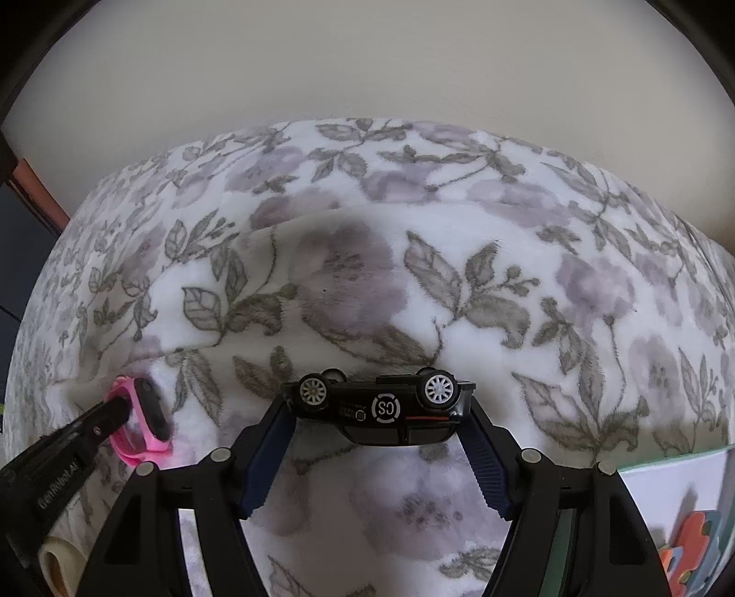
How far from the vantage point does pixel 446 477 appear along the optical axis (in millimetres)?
109

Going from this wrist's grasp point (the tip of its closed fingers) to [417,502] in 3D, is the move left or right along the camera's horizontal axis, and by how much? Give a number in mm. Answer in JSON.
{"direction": "right", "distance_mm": 19}

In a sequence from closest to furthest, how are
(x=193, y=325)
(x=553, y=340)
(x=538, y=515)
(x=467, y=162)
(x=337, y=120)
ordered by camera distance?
1. (x=538, y=515)
2. (x=553, y=340)
3. (x=193, y=325)
4. (x=467, y=162)
5. (x=337, y=120)

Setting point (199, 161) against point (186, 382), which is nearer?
point (186, 382)

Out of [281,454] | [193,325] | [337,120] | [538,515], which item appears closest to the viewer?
[538,515]

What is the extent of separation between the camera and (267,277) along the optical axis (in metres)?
0.158

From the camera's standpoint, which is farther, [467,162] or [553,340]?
[467,162]

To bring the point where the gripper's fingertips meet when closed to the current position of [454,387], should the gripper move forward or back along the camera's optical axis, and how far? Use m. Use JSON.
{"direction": "back", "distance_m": 0.039}

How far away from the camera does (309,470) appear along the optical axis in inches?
4.59

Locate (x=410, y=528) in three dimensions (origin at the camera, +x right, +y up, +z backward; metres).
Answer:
(0.017, -0.092, -0.101)

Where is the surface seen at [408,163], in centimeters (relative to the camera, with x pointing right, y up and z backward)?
(2.7, 12.2, -19.0)

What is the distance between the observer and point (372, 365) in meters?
0.133

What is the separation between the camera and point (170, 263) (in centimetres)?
18.1

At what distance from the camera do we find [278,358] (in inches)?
5.44

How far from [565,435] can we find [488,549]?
67 millimetres

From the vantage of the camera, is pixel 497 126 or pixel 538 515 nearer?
pixel 538 515

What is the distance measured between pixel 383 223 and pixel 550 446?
6.05 inches

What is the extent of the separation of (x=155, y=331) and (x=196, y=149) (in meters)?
0.268

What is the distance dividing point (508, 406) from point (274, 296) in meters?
0.135

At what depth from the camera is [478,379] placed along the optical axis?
0.409 ft

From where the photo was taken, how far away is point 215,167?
0.230 metres

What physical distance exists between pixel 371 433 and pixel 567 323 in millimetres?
119

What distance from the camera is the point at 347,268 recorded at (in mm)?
154

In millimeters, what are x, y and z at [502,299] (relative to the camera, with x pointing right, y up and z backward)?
(69, 12, -138)

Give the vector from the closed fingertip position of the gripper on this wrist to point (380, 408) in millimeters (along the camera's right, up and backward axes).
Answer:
(1, 8, 38)

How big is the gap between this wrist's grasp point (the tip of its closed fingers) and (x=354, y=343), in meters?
0.030

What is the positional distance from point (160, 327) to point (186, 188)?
0.542 feet
